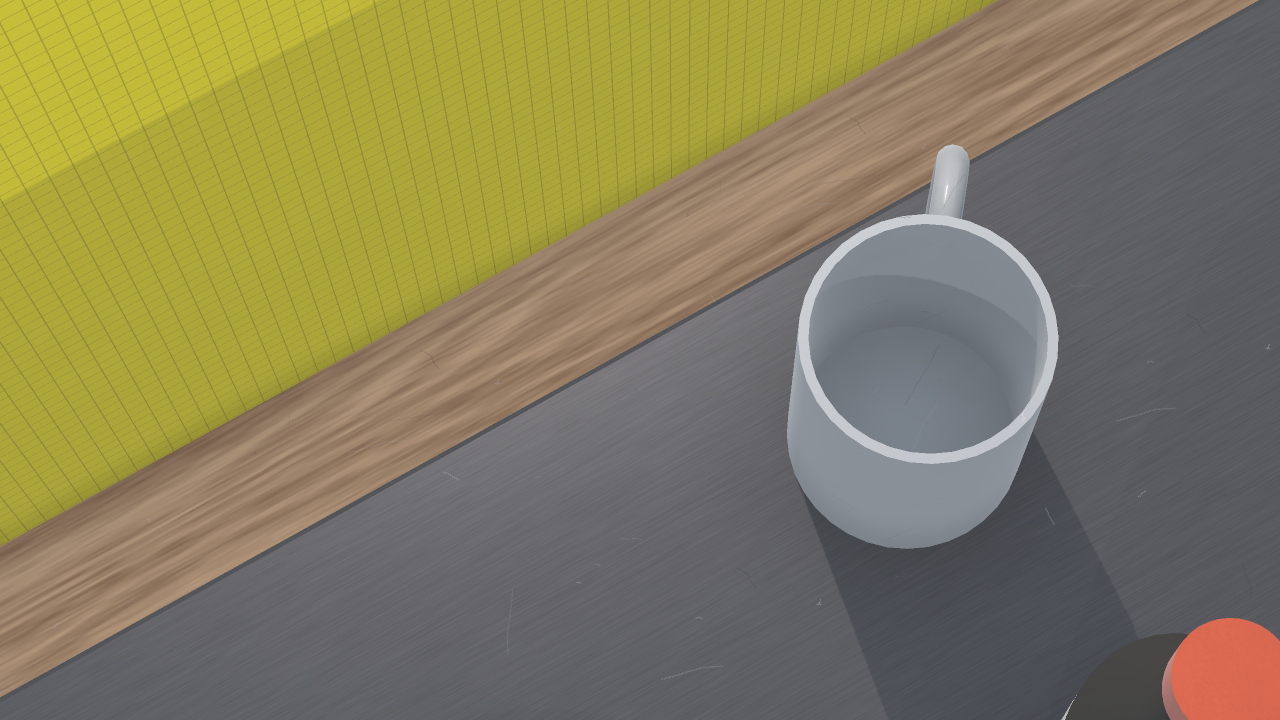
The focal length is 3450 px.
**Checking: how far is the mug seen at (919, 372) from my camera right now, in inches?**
43.2

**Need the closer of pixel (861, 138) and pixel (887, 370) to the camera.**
pixel (887, 370)

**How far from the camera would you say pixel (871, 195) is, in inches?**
76.0

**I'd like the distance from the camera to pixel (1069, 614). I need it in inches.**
42.5

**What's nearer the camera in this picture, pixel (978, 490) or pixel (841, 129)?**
pixel (978, 490)

